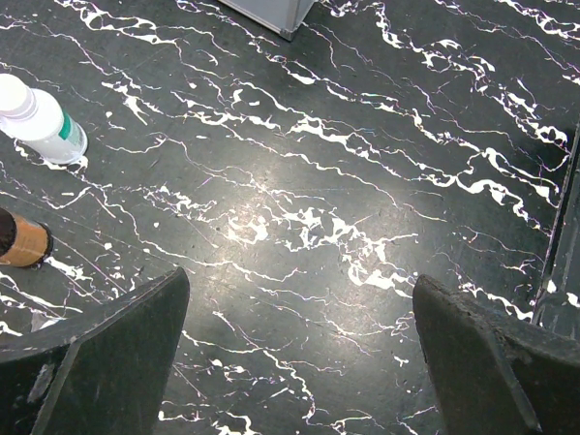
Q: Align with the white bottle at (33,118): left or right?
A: left
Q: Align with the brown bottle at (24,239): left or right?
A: left
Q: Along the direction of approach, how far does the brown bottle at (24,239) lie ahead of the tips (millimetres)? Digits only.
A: 114
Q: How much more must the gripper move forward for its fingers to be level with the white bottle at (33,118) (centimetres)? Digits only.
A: 18.1
